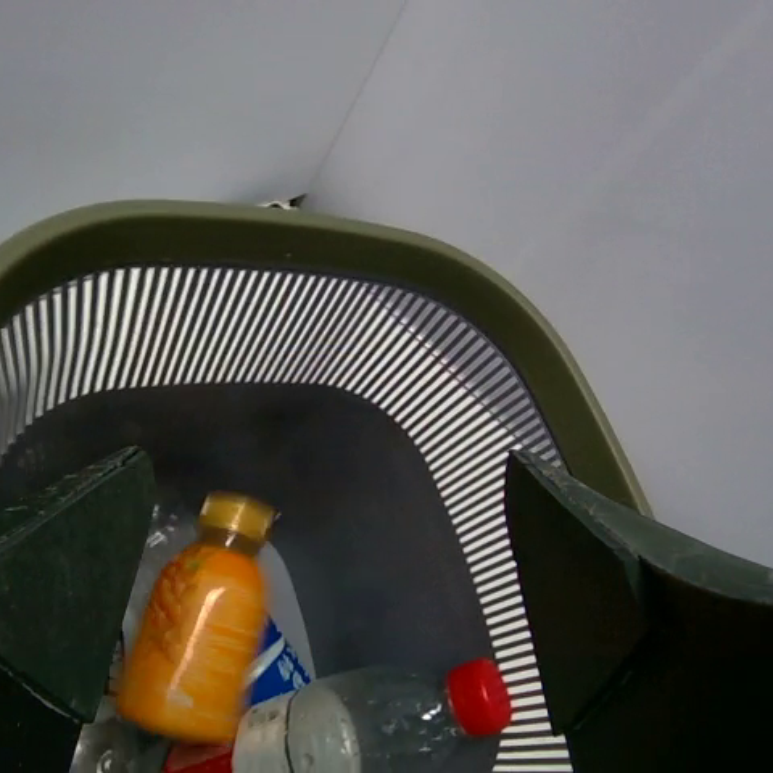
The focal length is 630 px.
Operator: Robot, how far forward along the gripper's axis is the bin at x=329, y=235 from your fingertips? [centimetres] No need to be exact.
Robot: 13 centimeters
